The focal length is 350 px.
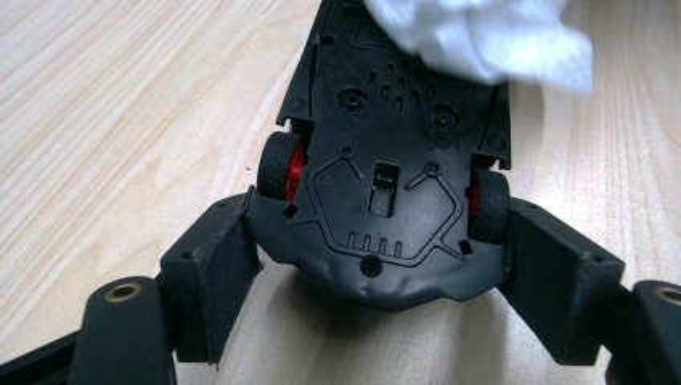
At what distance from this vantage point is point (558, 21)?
10.4cm

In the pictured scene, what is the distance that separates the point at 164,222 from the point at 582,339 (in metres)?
0.128

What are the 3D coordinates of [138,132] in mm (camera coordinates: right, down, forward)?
(-88, -26, 152)

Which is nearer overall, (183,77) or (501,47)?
(501,47)

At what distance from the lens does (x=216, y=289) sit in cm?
6.8

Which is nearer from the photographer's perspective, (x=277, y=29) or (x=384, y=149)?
(x=384, y=149)

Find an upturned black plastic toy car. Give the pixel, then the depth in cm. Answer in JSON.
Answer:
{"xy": [394, 151], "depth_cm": 8.4}

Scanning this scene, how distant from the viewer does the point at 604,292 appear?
0.061 metres

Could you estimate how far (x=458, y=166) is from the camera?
0.273 ft

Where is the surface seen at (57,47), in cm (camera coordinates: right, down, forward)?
(-15.4, -7.9, 18.8)

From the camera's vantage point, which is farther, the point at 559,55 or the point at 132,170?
the point at 132,170

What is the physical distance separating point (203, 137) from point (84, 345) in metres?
0.111

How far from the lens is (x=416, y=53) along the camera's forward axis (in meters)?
0.093

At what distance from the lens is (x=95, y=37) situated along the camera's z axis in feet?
0.621

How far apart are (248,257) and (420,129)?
0.054m

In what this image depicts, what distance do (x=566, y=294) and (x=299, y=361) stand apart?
0.072m

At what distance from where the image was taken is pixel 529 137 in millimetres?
132

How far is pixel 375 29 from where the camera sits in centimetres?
9.8
